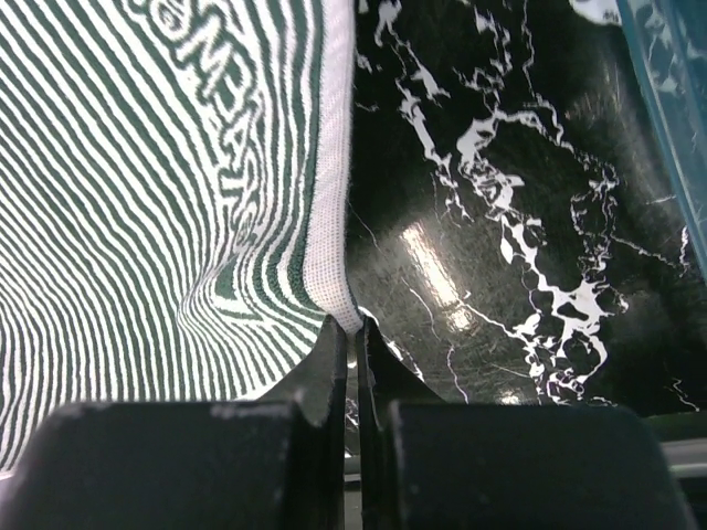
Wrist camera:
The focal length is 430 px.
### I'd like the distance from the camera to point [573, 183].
226 millimetres.

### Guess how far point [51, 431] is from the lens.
33 millimetres.

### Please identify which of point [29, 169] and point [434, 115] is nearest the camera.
Point [434, 115].

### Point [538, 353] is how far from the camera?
281 millimetres.

